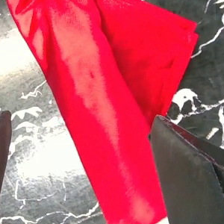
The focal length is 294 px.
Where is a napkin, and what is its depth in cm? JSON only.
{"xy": [92, 72], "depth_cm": 20.1}
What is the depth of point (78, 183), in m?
0.25
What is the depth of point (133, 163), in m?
0.19
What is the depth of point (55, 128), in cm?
25.0
